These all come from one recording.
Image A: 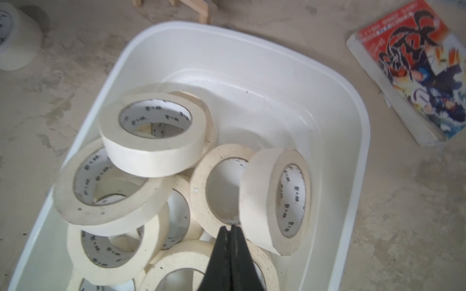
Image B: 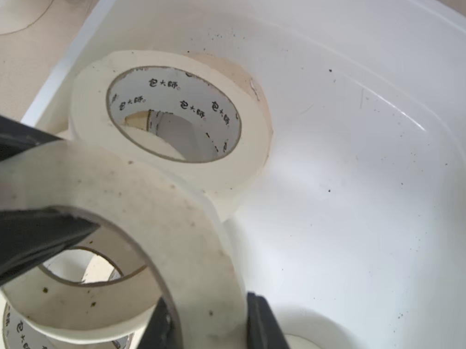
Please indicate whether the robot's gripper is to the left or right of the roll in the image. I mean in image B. right
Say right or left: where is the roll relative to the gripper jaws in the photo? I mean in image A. left
